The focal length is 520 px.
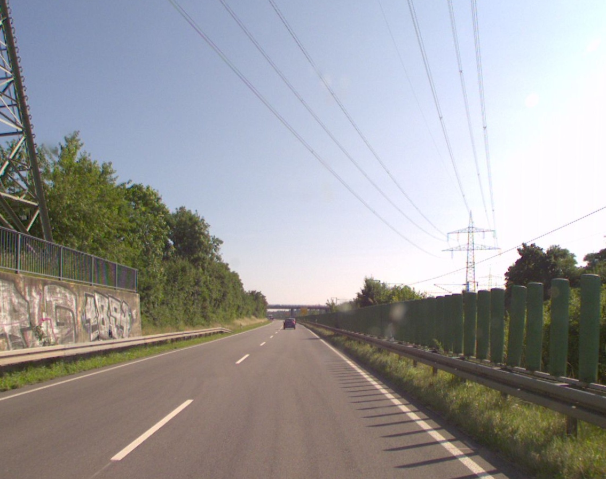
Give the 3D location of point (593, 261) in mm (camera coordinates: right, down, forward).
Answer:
(36116, 3016, 65710)

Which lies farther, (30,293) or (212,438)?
(30,293)

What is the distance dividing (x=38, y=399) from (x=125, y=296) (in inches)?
488

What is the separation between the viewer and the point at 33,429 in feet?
22.5

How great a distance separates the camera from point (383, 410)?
805 cm

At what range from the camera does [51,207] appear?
2121 centimetres

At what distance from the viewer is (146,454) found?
5528 millimetres

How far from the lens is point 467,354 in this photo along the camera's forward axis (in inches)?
379

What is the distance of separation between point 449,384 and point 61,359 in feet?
36.3

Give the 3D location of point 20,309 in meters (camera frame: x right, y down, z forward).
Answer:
(-7.43, 1.81, 13.26)

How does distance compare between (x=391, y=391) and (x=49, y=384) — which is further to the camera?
(x=49, y=384)

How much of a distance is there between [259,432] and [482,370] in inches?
143

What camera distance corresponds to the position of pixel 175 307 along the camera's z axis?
42.7 meters

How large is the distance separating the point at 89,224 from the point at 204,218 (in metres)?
35.4

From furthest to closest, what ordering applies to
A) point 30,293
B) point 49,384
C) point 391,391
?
point 30,293
point 49,384
point 391,391

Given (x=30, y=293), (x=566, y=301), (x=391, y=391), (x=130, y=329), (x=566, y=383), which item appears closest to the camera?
(x=566, y=383)

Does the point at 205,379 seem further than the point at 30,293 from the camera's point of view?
No

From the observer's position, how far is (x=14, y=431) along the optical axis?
22.2 feet

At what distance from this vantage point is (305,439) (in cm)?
621

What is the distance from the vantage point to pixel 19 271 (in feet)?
44.9

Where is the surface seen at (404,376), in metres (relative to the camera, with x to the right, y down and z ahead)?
(2.40, 3.21, 12.05)

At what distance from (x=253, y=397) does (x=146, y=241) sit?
1289 inches

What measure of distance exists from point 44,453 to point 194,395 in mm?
4340
